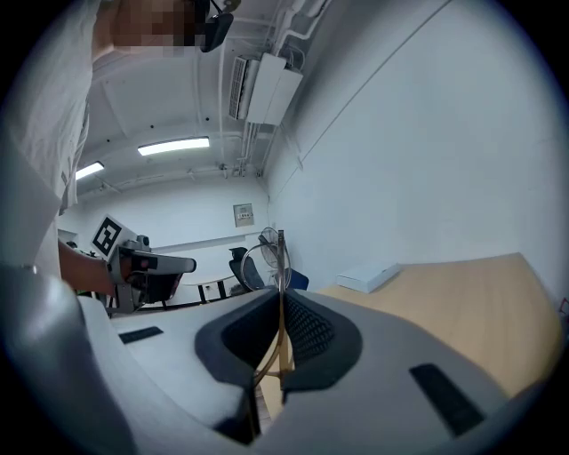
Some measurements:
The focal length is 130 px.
lens-to-flat white box at (366,278) distance (feet) ... 1.9
pixel (202,157) z distance from camera (feet) ... 8.1
pixel (327,165) camera depth (feet) ... 4.3
